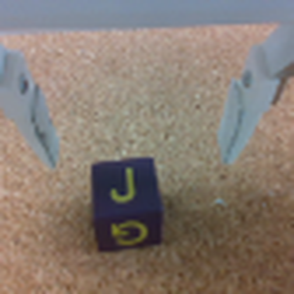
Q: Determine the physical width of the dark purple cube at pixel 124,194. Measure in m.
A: 0.031 metres.
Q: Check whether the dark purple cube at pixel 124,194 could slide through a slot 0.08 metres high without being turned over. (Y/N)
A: Y.
